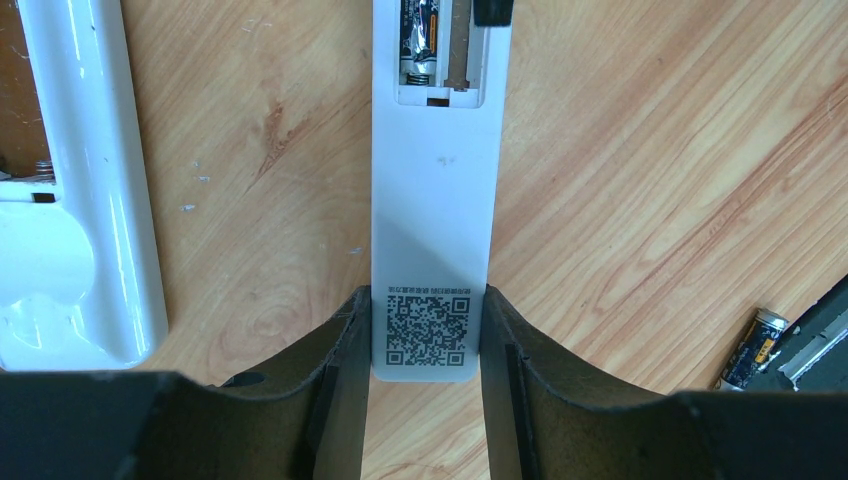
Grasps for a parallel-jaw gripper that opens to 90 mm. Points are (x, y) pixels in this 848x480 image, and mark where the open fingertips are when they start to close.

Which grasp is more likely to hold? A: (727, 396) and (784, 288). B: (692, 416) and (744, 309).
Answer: A

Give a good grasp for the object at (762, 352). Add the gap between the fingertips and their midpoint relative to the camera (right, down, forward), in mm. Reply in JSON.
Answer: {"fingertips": [[725, 386], [773, 296]], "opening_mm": 43, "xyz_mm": [132, 41, 178]}

